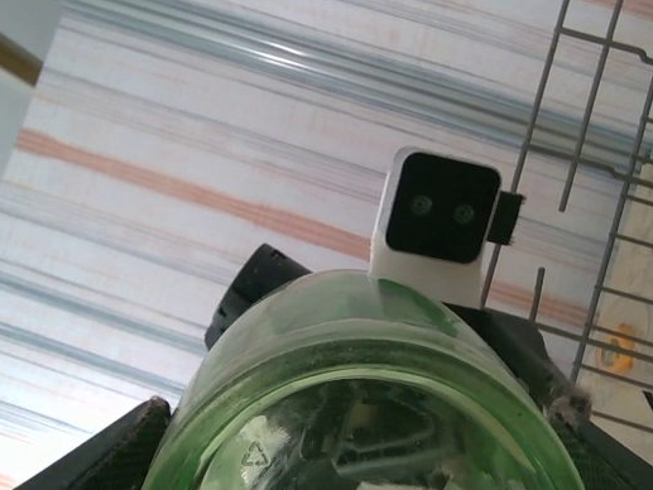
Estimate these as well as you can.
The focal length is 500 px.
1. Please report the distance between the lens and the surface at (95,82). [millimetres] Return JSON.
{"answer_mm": 821}
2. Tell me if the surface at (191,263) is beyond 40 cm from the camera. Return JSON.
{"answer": true}
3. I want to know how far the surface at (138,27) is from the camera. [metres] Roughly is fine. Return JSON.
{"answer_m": 0.81}
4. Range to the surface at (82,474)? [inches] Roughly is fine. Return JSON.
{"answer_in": 3}
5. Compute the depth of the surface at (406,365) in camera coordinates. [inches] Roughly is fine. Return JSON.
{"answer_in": 3}
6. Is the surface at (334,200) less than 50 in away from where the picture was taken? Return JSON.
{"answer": true}
